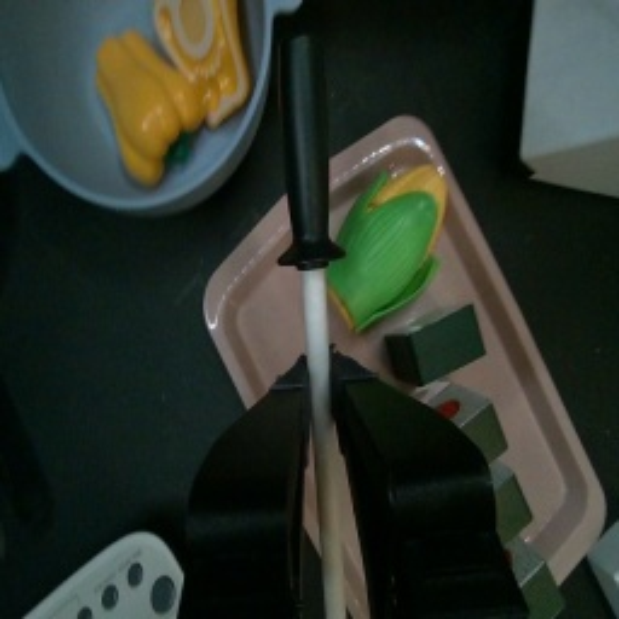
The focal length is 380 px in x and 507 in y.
Question: Estimate the camera's range to the pink tray at [521, 412]. Use mm.
Answer: Roughly 256 millimeters.

Question: dist the pink tray at [521, 412] to pixel [550, 504]? Use mm.
Answer: Roughly 52 millimeters.

Question: Could you work out the distance between pixel [88, 417] and pixel [199, 385]? Use mm.
Answer: Roughly 72 millimeters.

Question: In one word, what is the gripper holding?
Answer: Rod

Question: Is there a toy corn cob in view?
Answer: Yes, there is

Question: Is pixel [88, 417] less than 600 millimeters out from the lens? Return a boolean.
Answer: True

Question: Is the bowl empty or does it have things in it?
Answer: It has things in it

